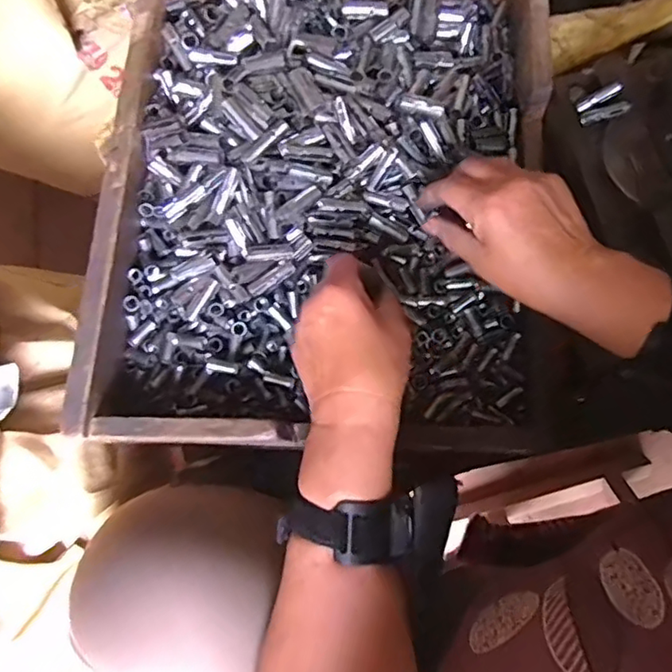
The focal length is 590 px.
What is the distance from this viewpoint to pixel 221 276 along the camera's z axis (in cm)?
46.6

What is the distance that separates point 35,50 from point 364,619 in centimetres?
64.4

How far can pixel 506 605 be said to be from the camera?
1.163 feet

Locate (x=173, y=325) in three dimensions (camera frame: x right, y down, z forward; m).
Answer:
(-0.131, -0.009, 0.484)

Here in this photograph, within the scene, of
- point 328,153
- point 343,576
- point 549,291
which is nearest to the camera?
point 343,576

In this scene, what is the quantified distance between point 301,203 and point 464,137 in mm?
152

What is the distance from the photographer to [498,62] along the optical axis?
0.519 m

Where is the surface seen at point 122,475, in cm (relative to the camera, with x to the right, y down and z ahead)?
(-17.7, 11.5, 50.1)

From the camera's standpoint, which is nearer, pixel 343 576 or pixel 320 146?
pixel 343 576

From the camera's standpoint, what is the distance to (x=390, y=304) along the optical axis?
0.416 m

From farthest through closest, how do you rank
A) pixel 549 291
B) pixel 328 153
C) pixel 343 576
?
pixel 328 153 > pixel 549 291 > pixel 343 576

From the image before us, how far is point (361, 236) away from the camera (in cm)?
48.4

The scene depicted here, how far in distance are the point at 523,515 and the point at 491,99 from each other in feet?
1.821

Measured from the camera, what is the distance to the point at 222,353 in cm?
47.5

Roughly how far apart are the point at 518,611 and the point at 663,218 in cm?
32.6

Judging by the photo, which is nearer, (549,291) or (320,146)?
(549,291)

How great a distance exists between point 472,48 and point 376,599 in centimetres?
45.4

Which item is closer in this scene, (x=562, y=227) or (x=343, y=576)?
(x=343, y=576)

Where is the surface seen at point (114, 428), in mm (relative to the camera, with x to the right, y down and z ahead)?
(-154, 64, 419)

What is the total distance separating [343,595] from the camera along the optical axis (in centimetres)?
34.1

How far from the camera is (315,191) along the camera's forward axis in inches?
18.14

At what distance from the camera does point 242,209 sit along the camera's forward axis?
1.525 feet

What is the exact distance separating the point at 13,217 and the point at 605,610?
1.043m
